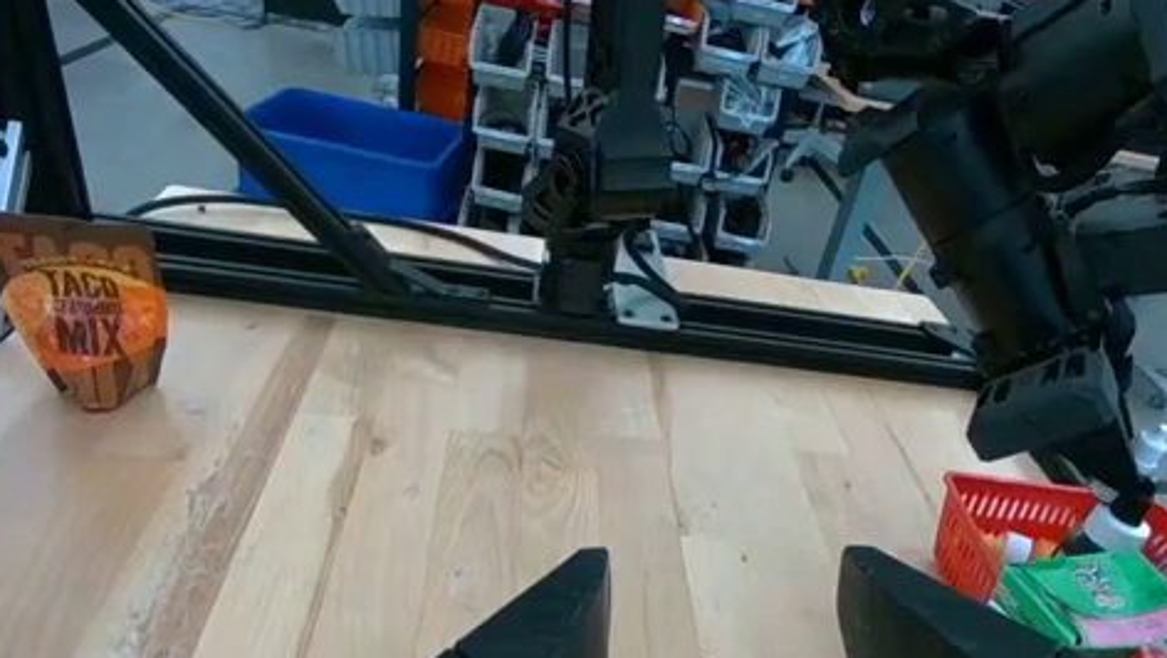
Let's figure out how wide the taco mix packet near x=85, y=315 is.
3 in.

